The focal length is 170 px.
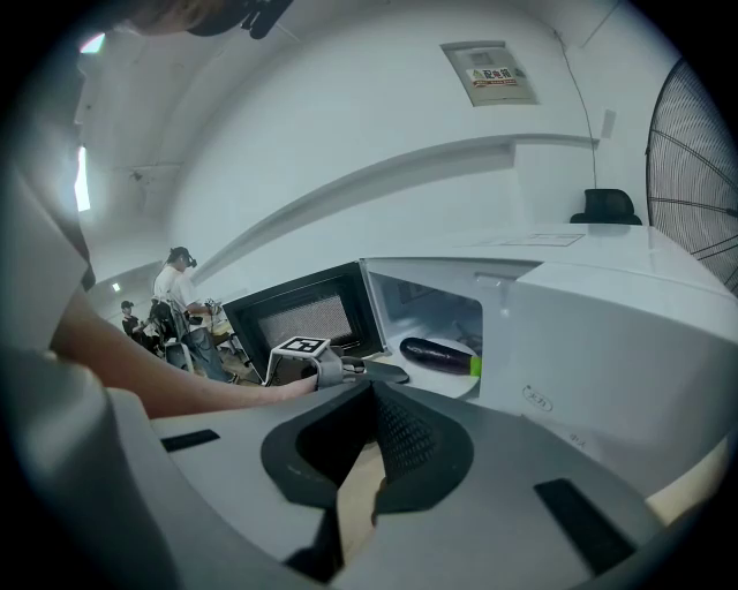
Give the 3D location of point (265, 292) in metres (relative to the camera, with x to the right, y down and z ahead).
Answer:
(-0.234, -0.010, 0.352)

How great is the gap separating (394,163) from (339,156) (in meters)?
0.356

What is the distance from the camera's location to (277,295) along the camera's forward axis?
0.359 m

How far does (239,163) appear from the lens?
115.2 cm

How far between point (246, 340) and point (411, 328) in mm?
417

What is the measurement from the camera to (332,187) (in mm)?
1087

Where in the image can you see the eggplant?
(438,352)

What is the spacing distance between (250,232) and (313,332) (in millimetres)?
1631

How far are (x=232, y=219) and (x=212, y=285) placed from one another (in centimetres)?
142.5

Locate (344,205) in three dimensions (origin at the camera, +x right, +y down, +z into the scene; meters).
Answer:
(-0.195, -0.658, 1.166)

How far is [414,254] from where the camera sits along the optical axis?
0.163 m

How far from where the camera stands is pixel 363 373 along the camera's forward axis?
0.216 metres

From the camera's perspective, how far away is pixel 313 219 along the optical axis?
1279 mm

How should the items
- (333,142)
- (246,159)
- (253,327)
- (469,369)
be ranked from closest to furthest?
1. (469,369)
2. (253,327)
3. (333,142)
4. (246,159)

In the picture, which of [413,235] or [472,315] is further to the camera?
[413,235]

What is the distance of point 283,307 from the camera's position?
375 millimetres

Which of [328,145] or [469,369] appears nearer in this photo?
[469,369]

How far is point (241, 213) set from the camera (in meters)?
1.356
